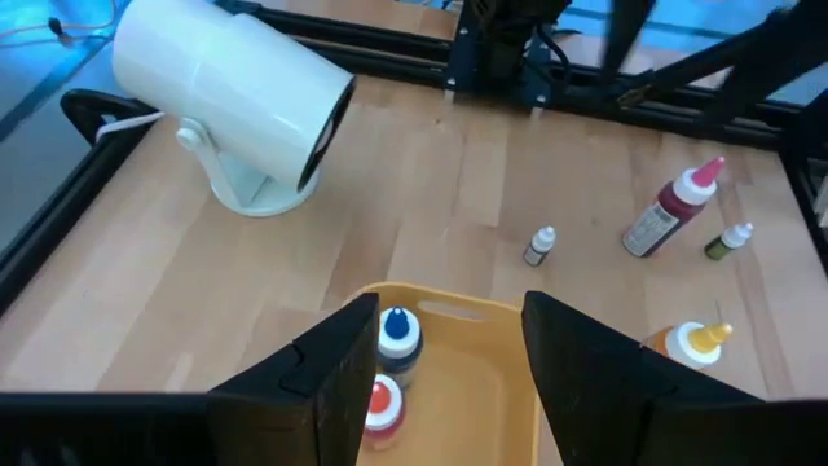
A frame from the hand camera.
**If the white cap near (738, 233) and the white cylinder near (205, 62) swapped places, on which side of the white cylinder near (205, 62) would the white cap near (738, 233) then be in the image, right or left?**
left

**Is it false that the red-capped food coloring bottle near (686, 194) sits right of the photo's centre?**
no

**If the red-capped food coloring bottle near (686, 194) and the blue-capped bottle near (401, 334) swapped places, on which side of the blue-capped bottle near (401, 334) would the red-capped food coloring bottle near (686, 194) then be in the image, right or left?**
left

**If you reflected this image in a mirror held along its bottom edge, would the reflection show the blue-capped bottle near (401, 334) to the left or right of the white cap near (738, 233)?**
left

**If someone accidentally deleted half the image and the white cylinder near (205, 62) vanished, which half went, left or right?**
left

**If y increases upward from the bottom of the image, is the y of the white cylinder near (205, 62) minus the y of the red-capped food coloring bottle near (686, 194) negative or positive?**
positive

